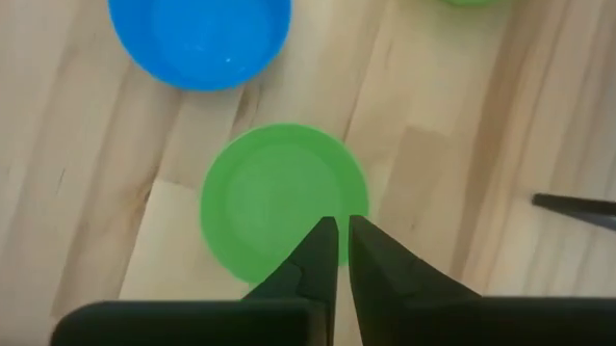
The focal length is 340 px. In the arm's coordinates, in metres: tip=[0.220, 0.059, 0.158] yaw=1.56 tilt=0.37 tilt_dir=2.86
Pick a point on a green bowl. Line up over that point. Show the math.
Green bowl: at (279, 201)
Spot straight below the gripper: (304, 193)
Gap right in the picture ≈ -0.021 m
Gap up in the picture ≈ -0.006 m
Picture right, in the arm's axes = (cos(yaw), sin(yaw)) = (cos(1.56), sin(1.56)) = (0.011, 1.000)
Picture up, in the arm's axes = (-sin(yaw), cos(yaw)) = (-1.000, 0.011)
Move = gap right · picture right + gap up · picture up = -0.021 · (0.011, 1.000) + (-0.006) · (-1.000, 0.011) = (0.006, -0.021) m
New position = tip + move = (0.220, 0.059) + (0.006, -0.021) = (0.226, 0.038) m
Length of the move = √(0.006² + (-0.021)²) = 0.022 m
Already lined up (within 0.02 m)? 0.022 ≥ 0.02, so no
